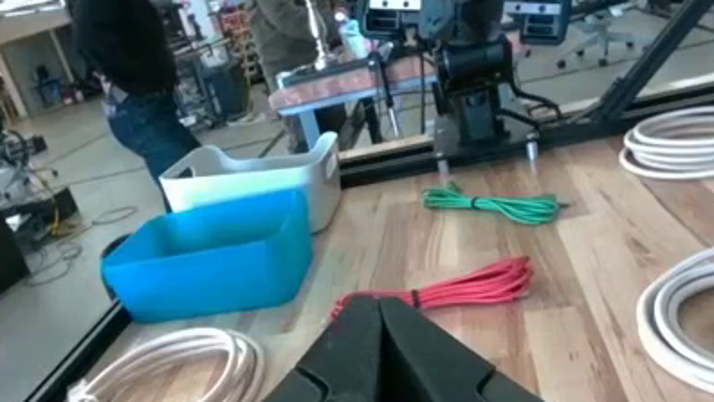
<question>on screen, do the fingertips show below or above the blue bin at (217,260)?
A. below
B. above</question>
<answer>A</answer>
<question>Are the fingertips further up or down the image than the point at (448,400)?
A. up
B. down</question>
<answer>A</answer>
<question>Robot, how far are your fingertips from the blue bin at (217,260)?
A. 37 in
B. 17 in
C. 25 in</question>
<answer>B</answer>
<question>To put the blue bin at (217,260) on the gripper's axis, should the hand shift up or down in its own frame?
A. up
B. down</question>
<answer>B</answer>
